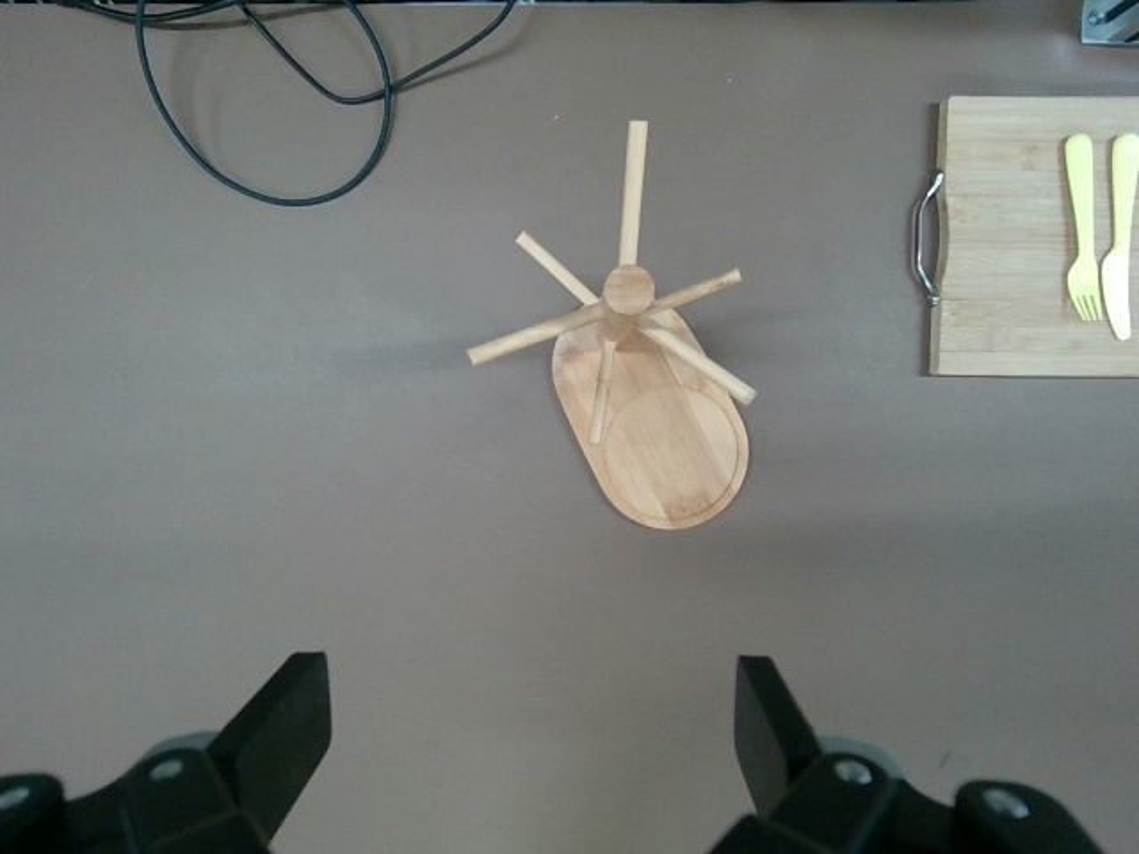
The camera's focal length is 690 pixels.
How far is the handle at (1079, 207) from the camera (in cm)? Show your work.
Physical size ≈ 10.0 cm
Opposite edges: (1077, 134), (1081, 253)
Size in pixels = √((1081 − 1077)² + (253 − 134)²) = 119 px
Distance = focal length × physical size ÷ size in pixels = 690 × 10.0 ÷ 119 = 58.0 cm
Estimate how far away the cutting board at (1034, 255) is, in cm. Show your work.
Physical size ≈ 23.6 cm
Opposite edges: (1033, 374), (1036, 98)
Size in pixels = √((1036 − 1033)² + (374 − 98)²) = 276 px
Distance = focal length × physical size ÷ size in pixels = 690 × 23.6 ÷ 276 = 59.0 cm
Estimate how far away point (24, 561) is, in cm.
63.1
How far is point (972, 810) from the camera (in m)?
0.09
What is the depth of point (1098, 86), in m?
0.60
